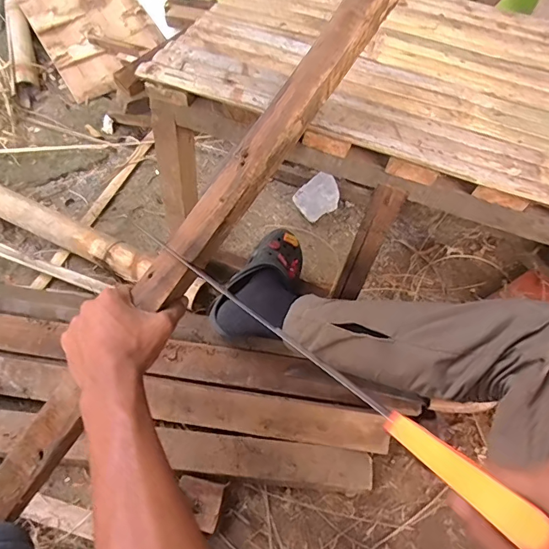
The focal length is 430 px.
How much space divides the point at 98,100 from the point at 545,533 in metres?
1.31

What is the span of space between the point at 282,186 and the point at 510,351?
69.0 cm

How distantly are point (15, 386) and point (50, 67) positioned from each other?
100.3cm

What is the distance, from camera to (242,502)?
2.194 feet

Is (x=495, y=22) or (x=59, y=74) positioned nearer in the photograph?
(x=495, y=22)

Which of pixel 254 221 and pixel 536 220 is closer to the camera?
pixel 536 220

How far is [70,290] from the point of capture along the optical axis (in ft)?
2.74

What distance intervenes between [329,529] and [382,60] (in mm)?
689

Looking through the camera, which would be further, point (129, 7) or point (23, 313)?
point (129, 7)

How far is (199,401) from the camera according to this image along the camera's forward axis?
689 millimetres

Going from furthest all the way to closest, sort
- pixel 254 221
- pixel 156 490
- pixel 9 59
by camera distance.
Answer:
pixel 9 59 → pixel 254 221 → pixel 156 490

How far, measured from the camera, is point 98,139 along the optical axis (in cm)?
110.7

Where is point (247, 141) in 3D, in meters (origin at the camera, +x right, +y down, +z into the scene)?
(-0.028, -0.141, 0.455)

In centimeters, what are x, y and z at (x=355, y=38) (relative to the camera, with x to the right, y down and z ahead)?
(8.6, -24.9, 45.6)

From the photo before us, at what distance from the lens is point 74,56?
1266 mm

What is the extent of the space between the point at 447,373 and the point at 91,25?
1421 millimetres

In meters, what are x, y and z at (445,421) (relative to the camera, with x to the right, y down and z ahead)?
(0.297, 0.257, 0.773)

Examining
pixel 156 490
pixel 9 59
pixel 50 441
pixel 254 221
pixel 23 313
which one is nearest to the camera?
pixel 156 490

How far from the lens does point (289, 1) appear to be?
26.59 inches

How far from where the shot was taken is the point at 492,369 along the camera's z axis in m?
0.53

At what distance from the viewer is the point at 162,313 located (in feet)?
1.39

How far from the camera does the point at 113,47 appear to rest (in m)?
1.25

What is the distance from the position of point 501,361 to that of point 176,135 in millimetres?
505
